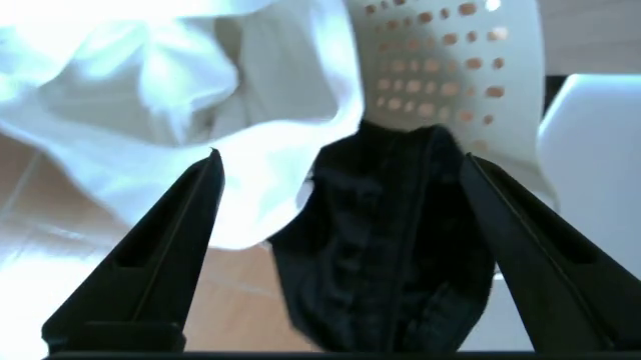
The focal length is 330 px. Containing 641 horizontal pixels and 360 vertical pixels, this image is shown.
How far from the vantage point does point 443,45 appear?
45.9 centimetres

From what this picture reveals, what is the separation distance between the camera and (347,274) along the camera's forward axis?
0.293 metres

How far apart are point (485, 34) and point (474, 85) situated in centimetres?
6.5

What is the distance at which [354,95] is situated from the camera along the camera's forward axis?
234mm

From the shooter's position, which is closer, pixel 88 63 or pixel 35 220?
pixel 88 63

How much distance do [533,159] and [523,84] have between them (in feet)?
0.302

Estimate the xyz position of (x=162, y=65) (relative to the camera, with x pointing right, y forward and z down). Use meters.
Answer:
(-0.098, 0.206, -0.073)

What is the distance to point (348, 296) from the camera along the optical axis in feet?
0.958

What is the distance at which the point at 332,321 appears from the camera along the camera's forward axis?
0.297m

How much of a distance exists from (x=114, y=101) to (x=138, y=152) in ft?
0.137

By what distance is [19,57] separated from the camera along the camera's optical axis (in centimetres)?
21.1

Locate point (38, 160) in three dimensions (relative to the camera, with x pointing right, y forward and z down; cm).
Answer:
(-39.1, 45.4, -2.8)

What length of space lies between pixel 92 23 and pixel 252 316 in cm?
62.8

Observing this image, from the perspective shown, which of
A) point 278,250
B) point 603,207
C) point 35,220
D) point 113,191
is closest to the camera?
point 113,191

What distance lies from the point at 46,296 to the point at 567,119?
42.98 inches

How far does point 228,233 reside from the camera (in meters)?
0.255

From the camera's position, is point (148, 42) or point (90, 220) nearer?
point (148, 42)

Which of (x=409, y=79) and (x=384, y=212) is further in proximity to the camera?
(x=409, y=79)

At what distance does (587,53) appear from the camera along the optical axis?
705 mm

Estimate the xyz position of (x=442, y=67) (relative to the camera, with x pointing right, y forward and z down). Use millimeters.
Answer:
(182, 475, -165)

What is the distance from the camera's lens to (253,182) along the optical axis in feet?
0.786

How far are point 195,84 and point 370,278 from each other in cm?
21.3

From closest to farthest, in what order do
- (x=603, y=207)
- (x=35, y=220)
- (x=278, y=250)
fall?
(x=278, y=250), (x=35, y=220), (x=603, y=207)
